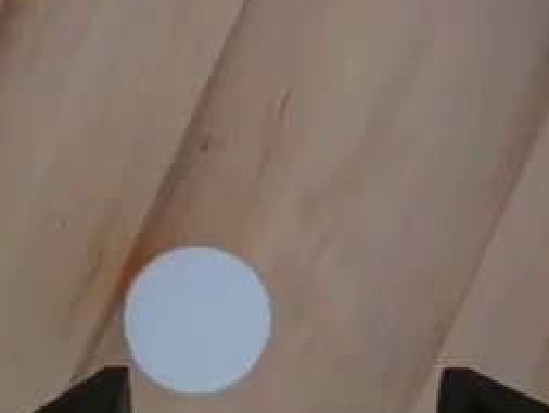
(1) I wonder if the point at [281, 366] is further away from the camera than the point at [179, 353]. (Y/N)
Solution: Y
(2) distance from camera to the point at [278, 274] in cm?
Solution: 28.5 centimetres
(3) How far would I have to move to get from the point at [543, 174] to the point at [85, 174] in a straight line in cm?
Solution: 19.6 centimetres
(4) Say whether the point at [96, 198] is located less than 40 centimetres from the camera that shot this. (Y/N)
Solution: Y
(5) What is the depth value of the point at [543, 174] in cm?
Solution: 31.8 centimetres
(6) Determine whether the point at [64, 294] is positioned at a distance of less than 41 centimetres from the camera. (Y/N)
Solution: Y
